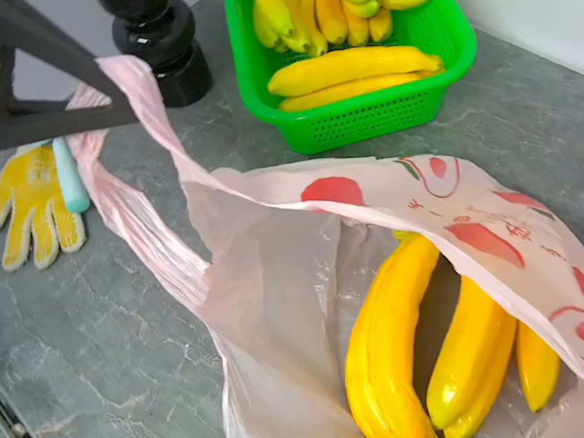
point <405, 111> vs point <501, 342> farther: Point <405, 111>
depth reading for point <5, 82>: 21.6 cm
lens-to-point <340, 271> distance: 43.1 cm
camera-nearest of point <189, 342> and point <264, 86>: Point <189, 342>
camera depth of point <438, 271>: 43.7 cm
